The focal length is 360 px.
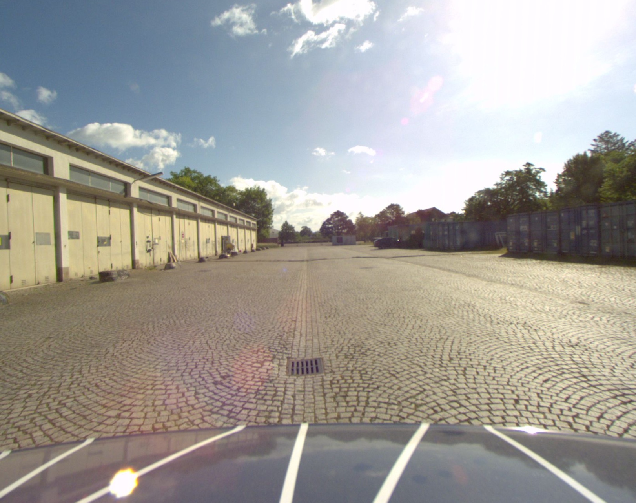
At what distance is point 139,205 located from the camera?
2029 cm

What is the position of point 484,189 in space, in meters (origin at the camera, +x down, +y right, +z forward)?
(-11.54, 30.56, 67.25)

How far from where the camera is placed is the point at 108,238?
16991 mm

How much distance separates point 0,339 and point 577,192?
61.5 meters

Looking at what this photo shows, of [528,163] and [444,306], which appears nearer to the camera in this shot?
[444,306]

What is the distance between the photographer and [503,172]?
6541 cm

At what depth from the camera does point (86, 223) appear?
15334 mm

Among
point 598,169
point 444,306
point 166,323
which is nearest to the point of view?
point 166,323

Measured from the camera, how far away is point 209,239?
3471 cm

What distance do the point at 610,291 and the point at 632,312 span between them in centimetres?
234

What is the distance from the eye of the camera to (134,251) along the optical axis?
63.9 feet

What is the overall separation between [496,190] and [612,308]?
63.7 m

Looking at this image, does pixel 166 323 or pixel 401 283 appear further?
pixel 401 283

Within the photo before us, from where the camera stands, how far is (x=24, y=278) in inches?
466

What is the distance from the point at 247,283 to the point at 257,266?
8342mm

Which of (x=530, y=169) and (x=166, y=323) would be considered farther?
(x=530, y=169)

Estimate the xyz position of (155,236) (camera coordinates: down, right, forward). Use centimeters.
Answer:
(-95, -1043, 2228)

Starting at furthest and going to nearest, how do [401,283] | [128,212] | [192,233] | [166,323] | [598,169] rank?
1. [598,169]
2. [192,233]
3. [128,212]
4. [401,283]
5. [166,323]

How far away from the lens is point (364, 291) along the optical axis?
1084cm

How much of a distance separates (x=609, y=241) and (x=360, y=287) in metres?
13.2

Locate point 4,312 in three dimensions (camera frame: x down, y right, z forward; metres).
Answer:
(1.43, -7.44, 8.20)

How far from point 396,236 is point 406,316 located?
158 ft

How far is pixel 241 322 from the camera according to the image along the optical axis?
290 inches
